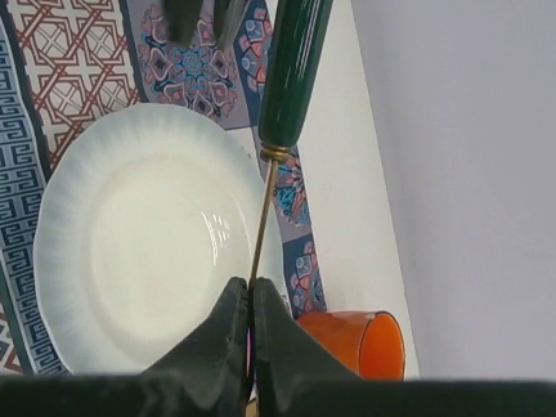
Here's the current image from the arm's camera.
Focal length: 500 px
The surface at column 381, row 115 — depth?
About 690 mm.
For this photo, is the surface at column 381, row 139 or the surface at column 340, row 220 closer to the camera?
The surface at column 340, row 220.
Looking at this photo, would you say the surface at column 352, row 19 is nearer to the camera than the surface at column 305, row 183? Yes or no?
No.
Are the camera and the surface at column 548, row 277 more than 300 mm apart? Yes or no?
Yes.
Camera-to-surface at column 542, row 344 range?
About 635 mm.
